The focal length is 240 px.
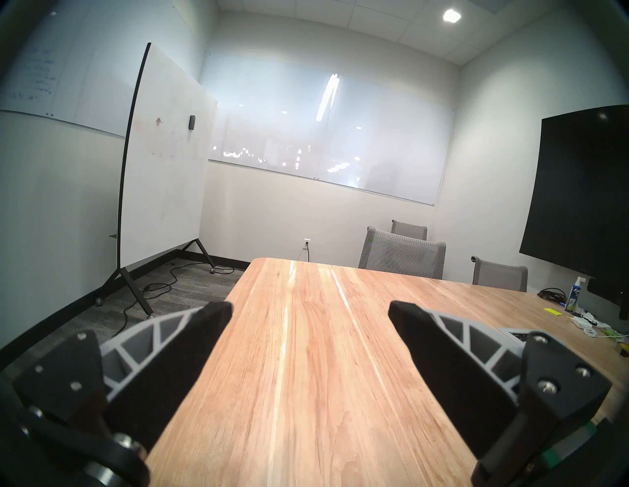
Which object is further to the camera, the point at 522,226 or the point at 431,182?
the point at 431,182

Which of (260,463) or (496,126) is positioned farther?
(496,126)

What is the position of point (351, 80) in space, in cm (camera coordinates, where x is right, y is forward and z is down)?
(44.4, 261.2, -188.6)

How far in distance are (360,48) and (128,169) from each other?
2780 millimetres

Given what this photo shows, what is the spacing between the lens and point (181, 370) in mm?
76

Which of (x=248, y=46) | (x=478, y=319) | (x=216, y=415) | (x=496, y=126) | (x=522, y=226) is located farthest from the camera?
(x=248, y=46)

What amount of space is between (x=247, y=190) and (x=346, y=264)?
1.51m

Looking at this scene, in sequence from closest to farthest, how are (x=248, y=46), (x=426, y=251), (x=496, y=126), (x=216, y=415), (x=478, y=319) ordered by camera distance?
(x=216, y=415) < (x=478, y=319) < (x=426, y=251) < (x=496, y=126) < (x=248, y=46)

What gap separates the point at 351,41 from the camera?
8.262 feet

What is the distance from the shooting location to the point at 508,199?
1802 millimetres

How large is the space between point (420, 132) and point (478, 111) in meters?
0.69

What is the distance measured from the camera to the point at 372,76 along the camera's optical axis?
261.4cm

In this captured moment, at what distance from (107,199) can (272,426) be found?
6.738ft

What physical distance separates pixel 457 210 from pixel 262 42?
2.94 metres

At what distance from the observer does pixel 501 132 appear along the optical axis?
1.91 m

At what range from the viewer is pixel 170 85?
1.54 m

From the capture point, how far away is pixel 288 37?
2.48 meters

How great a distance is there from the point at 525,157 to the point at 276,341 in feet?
7.57

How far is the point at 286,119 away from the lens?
2670 millimetres

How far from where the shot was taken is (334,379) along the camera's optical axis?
359 mm

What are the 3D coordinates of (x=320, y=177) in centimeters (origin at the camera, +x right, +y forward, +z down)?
(7.9, 280.3, -76.5)

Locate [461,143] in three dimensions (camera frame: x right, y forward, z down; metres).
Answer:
(1.694, 2.542, -1.127)

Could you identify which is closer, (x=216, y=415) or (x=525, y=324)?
(x=216, y=415)
